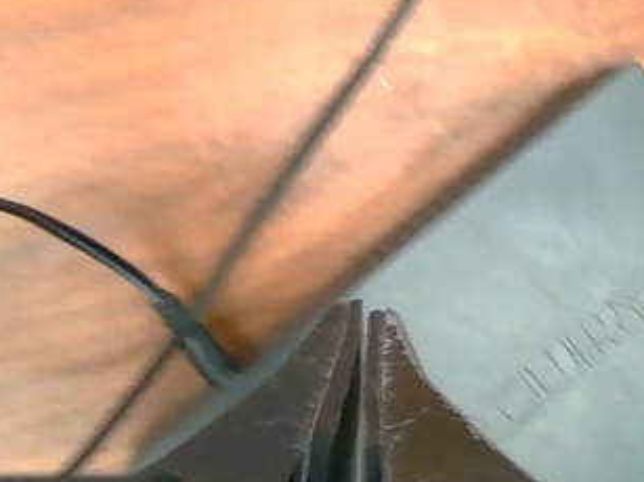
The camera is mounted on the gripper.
**Can you tell how far pixel x=594, y=359 is from the camera?
A) 0.407 m
B) 0.203 m**
B) 0.203 m

**How far from pixel x=273, y=42 is pixel x=36, y=61?
A) 0.059 m
B) 0.129 m
C) 0.284 m**
A) 0.059 m

**distance camera pixel x=525, y=457
A) 0.873 m
B) 0.203 m
C) 0.421 m**
B) 0.203 m

**Estimate the distance between the camera and pixel x=189, y=260.
A) 0.117 m
B) 0.216 m**
B) 0.216 m

